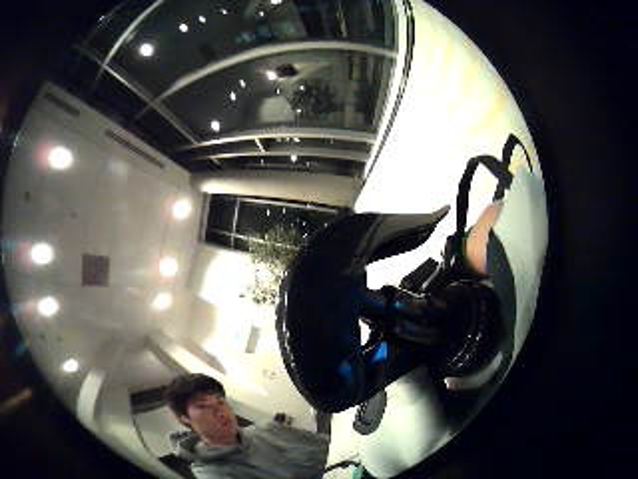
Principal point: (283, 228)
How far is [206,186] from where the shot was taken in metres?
3.028

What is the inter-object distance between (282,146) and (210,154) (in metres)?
1.527

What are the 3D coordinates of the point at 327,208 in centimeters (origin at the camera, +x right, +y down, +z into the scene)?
(98.0, -45.3, 328.4)

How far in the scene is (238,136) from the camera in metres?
2.198

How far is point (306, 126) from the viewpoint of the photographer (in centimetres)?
192.2

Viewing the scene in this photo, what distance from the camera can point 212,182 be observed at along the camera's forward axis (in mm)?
2936

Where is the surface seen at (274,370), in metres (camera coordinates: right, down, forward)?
(-0.201, 3.195, 2.689)

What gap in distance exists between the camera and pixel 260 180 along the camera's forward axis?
266.9 centimetres

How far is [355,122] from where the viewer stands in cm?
162.3

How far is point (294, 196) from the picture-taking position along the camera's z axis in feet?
8.784

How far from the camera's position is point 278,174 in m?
2.606

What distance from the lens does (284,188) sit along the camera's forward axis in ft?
8.567

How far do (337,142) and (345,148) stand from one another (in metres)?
0.168

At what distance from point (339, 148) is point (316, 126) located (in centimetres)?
53.3

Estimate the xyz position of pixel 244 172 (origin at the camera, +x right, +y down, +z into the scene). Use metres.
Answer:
(-0.729, -1.069, 2.764)
